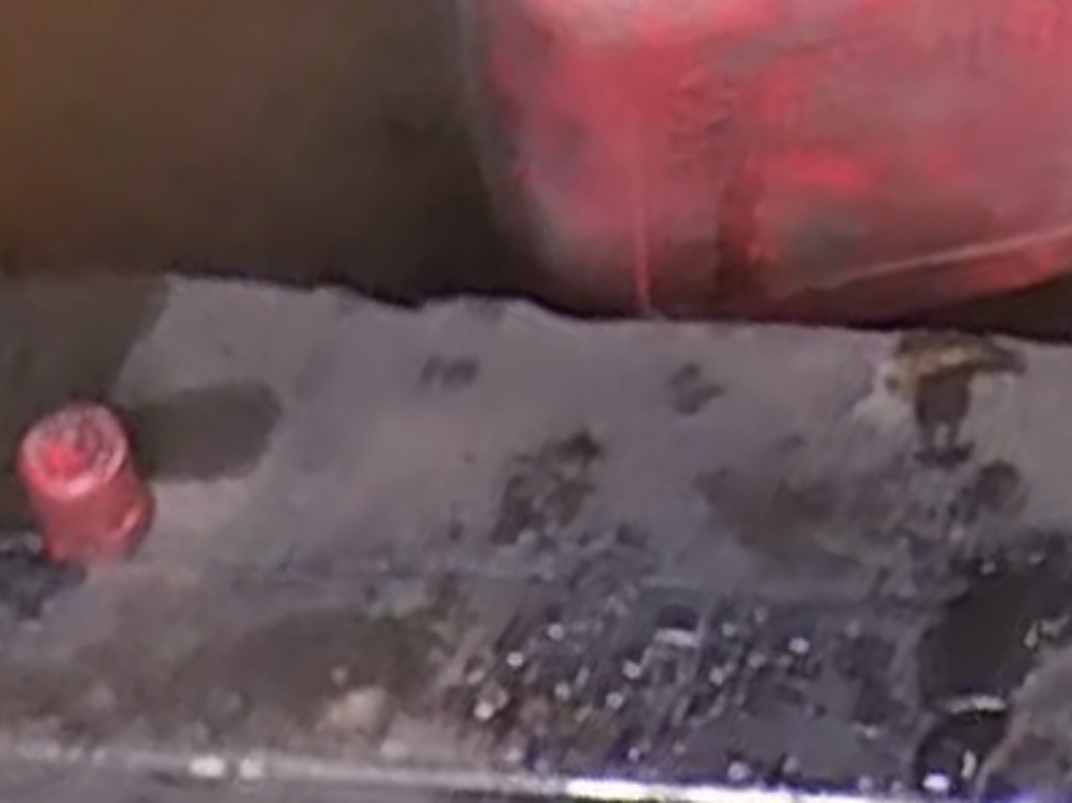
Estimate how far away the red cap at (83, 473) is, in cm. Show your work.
Opposite edges: (54, 410), (112, 561)
Actual span ≈ 3.7 cm
Span in pixels = √((112 − 54)² + (561 − 410)²) = 162 px
Focal length ≈ 2130 px
Distance from the camera = focal length × actual span / span in pixels = 2130 × 3.7 / 162 = 48.6 cm
